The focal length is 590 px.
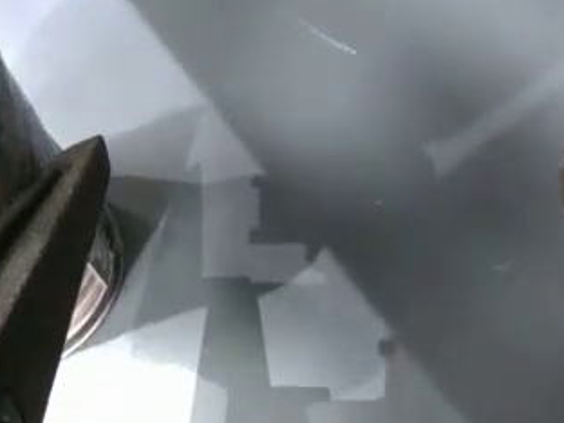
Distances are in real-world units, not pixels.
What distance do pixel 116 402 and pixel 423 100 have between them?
16.6 cm

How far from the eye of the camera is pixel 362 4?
27.2 cm

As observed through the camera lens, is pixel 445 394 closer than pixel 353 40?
Yes

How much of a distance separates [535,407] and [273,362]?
0.089 metres

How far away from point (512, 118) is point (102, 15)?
0.188m

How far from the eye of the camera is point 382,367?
20.2 cm

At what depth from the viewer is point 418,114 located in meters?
0.244

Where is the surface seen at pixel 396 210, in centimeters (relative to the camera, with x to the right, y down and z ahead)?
(4.4, -0.1, 22.6)

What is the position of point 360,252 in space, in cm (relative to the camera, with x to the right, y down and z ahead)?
(2.9, 1.5, 21.8)

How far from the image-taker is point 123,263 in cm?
21.3

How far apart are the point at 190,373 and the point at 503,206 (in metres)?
0.132

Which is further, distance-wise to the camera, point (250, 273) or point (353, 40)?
point (353, 40)

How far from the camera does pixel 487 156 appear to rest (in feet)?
0.777

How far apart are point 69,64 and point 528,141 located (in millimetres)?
197

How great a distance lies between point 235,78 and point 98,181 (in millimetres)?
142

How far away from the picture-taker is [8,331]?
81mm

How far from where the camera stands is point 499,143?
0.239 m

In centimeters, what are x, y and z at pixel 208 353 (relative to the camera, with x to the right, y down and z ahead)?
(-2.4, 4.7, 20.1)

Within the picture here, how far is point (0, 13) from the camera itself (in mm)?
263

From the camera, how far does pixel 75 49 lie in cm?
25.6
